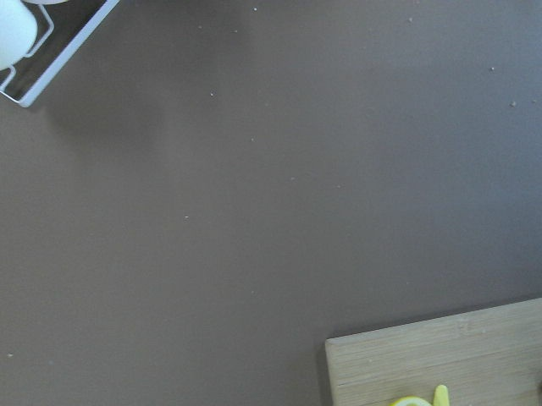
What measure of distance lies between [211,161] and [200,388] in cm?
22.7

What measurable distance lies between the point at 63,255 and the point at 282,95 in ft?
0.912

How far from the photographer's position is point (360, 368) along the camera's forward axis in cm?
38.5

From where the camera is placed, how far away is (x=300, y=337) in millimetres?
400

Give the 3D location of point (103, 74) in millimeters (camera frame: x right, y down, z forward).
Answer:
(-175, -138, 412)

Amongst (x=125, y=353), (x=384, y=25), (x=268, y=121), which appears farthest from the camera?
(x=384, y=25)

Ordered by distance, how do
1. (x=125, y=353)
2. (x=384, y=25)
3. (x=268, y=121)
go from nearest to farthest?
(x=125, y=353)
(x=268, y=121)
(x=384, y=25)

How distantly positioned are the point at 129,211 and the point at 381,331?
282mm

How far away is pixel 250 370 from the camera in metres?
0.390

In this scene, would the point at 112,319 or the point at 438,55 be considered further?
the point at 438,55

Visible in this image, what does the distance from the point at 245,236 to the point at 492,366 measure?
0.291 m

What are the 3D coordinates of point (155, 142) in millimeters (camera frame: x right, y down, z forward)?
(-120, -65, 409)

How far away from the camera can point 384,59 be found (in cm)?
45.1

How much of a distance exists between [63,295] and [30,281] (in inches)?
1.37

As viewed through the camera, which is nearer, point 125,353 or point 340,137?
point 125,353

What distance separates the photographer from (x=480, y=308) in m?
0.431

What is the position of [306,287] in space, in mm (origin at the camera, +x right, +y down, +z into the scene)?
(37, 85, 407)

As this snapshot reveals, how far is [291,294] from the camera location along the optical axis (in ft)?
1.327

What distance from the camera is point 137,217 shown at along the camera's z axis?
0.397 meters

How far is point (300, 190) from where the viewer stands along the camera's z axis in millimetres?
420

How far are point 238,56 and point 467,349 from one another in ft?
1.295

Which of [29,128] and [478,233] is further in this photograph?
[478,233]

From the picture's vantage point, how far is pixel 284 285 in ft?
1.329
